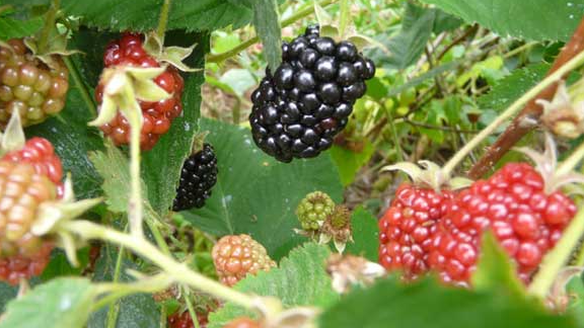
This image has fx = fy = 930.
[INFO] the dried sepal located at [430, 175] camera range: 16.4 centimeters
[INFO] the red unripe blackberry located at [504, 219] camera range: 14.3 centimeters
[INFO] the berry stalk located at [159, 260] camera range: 13.4 centimeters
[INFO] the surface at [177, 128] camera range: 22.0 centimeters
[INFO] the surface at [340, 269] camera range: 14.3 centimeters
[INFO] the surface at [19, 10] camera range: 19.5 centimeters
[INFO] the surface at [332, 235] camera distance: 22.6 centimeters
